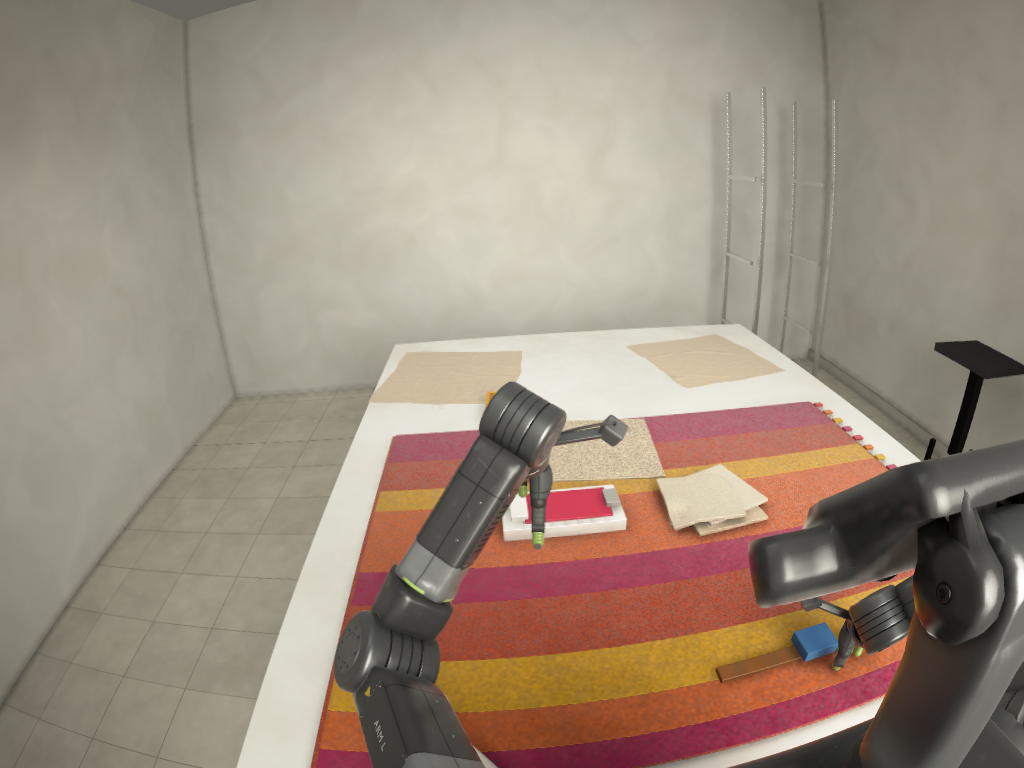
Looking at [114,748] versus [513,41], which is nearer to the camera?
[114,748]

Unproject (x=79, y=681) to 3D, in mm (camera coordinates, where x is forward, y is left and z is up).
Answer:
(1279, 1620, -1114)

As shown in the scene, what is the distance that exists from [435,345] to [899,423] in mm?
2856

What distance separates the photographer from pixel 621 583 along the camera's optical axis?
894 mm

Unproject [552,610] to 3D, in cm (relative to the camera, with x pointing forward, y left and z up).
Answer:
(84.6, -6.9, -38.8)

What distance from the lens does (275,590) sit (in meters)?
1.859

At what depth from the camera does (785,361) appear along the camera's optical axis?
1.846 meters

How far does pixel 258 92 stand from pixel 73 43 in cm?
137.8

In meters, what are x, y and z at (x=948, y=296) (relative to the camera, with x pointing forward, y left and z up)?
(2.228, -2.451, 0.491)

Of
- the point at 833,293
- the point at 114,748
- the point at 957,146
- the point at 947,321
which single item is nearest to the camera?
the point at 114,748

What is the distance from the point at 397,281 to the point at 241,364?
1.368 metres

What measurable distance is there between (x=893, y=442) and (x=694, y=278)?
8.076ft

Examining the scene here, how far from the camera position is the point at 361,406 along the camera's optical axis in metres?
3.430

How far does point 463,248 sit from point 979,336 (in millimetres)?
3165

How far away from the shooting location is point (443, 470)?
4.204 feet

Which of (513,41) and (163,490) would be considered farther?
(513,41)

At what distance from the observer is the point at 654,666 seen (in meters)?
0.715

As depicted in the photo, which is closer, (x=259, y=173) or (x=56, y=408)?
(x=56, y=408)

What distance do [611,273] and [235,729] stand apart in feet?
10.750

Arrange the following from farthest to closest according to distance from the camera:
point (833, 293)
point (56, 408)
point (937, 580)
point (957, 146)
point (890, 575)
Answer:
point (833, 293) > point (957, 146) > point (56, 408) > point (890, 575) > point (937, 580)

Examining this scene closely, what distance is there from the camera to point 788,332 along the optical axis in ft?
12.227

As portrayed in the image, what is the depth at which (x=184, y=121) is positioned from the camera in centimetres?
279.3

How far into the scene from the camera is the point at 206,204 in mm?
3098
